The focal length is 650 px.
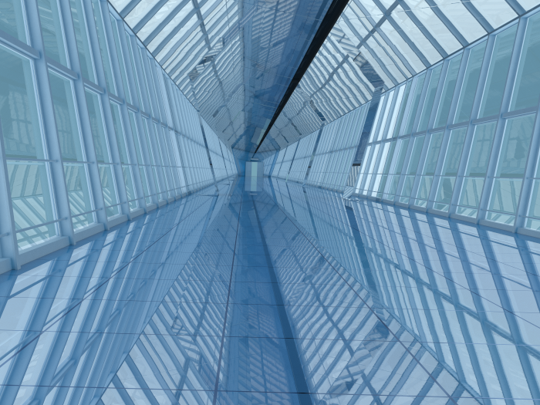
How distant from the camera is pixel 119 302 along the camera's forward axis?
509cm

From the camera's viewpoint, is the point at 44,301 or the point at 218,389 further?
the point at 44,301

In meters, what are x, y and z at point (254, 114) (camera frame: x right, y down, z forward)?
(-0.84, -4.45, 35.52)

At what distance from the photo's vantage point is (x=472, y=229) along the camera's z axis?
13022 mm

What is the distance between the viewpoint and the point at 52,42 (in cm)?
2586

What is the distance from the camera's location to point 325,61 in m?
16.6

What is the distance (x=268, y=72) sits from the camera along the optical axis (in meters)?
19.5

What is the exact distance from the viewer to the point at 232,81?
77.1 feet

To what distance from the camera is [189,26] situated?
15.1 metres

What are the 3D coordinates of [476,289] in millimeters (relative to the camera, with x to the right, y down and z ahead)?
(1758, 687, 6188)

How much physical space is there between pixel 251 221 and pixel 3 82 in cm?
1789

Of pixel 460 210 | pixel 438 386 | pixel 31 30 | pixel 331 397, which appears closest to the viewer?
pixel 331 397

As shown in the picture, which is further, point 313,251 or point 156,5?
point 156,5

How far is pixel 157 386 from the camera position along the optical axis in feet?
10.8

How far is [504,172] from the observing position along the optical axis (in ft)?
102

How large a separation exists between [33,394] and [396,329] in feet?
7.46

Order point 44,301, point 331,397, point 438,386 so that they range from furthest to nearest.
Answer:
point 44,301 → point 438,386 → point 331,397

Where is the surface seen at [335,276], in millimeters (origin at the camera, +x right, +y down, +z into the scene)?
(600, 629, 6634)

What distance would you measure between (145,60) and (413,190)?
29.6 feet

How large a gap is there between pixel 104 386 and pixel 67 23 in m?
8.16

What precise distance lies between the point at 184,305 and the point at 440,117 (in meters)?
31.6

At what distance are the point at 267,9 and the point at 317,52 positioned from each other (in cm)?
348

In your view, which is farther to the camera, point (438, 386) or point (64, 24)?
point (64, 24)
